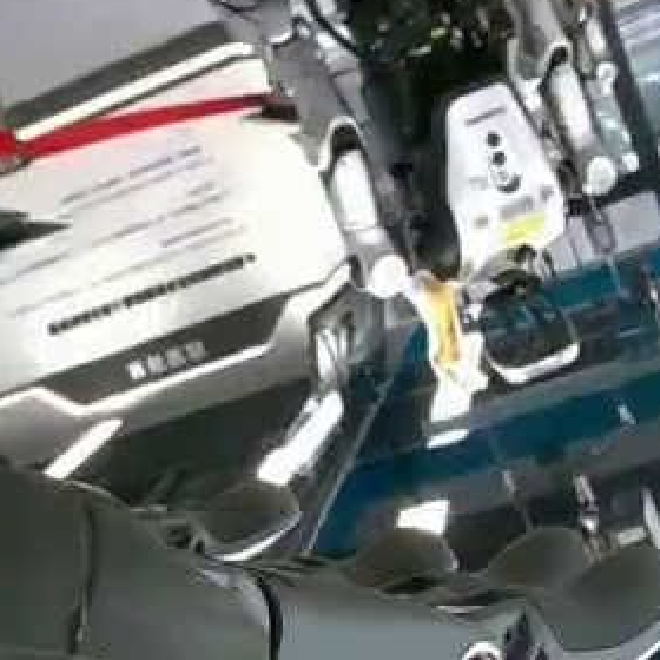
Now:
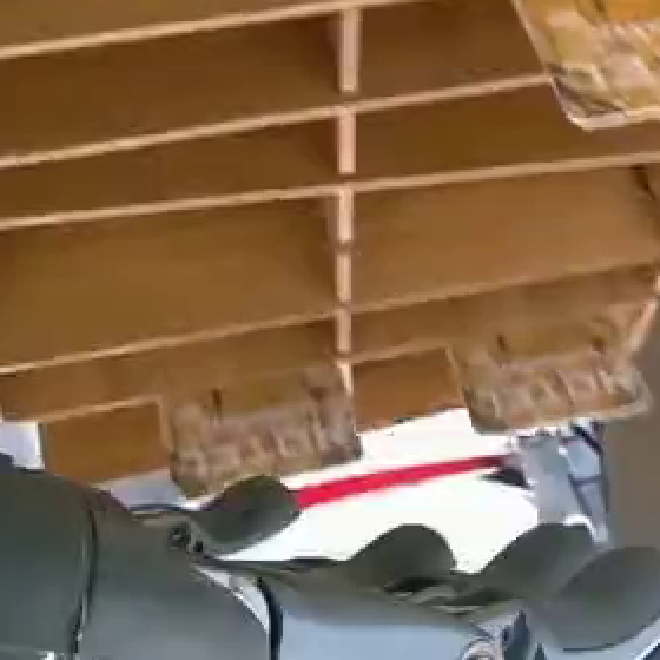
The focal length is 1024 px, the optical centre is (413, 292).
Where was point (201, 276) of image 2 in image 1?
out of view
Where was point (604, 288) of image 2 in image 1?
out of view
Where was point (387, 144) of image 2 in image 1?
out of view
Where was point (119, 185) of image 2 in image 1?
out of view
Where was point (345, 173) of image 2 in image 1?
out of view
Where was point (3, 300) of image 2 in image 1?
out of view
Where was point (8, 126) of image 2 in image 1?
out of view
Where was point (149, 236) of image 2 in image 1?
out of view
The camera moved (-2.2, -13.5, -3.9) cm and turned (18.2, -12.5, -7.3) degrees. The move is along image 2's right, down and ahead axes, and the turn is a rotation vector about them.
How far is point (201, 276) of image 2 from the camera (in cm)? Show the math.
Match in image 1: out of view, so can't triangulate
Estimated depth ≈ 27.9 cm
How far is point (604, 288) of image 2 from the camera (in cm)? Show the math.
Match in image 1: out of view, so can't triangulate
Estimated depth ≈ 32.1 cm
